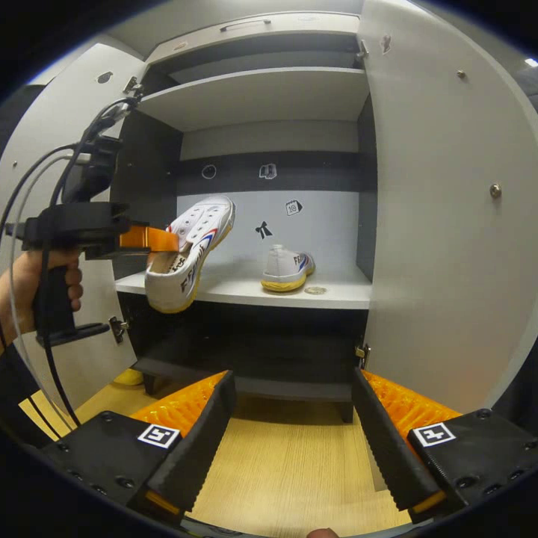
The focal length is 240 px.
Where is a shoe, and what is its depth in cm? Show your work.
Location: (291, 266)
Opposite edges: (267, 265), (306, 275)
Span in the image = √((306 - 267)² + (275 - 265)²) = 40 px
True span ≈ 6.4 cm
Depth = focal length · true span / span in the image = 240 · 6.4 / 40 = 38.4 cm
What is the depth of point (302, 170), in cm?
53.6
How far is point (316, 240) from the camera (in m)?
0.58
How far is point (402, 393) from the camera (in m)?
0.10
